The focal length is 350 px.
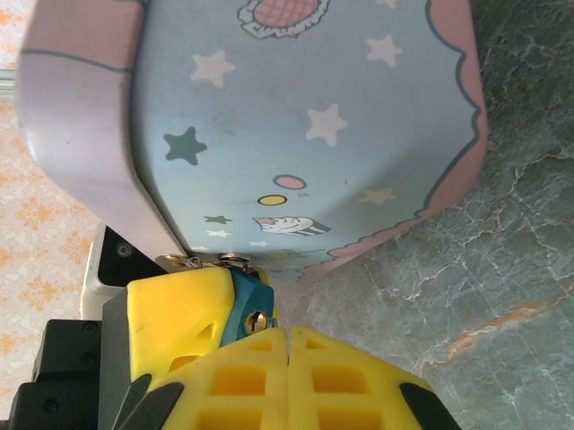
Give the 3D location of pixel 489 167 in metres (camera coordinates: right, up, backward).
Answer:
(0.075, 0.017, -0.132)

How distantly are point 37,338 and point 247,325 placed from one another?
0.64 meters

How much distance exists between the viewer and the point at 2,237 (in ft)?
1.96

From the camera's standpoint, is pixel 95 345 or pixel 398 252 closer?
pixel 95 345

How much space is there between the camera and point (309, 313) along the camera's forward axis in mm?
286

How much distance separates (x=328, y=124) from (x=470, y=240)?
0.11 metres

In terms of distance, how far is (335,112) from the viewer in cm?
6.0

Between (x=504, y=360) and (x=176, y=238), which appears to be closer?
(x=176, y=238)

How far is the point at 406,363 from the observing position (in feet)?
0.61

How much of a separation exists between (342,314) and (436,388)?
0.08 m

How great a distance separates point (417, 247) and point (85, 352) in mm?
157

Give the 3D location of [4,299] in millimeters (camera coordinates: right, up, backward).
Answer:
(-475, -145, -575)

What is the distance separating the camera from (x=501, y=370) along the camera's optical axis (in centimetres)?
13.7

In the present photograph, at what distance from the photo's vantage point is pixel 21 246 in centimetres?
60.4

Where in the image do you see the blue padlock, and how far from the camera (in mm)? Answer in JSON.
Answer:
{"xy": [244, 295], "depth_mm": 113}

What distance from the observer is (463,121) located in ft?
0.20

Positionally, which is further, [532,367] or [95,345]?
[95,345]

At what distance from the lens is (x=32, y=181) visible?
25.15 inches

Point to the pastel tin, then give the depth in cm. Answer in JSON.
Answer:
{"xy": [296, 116], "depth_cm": 5.9}
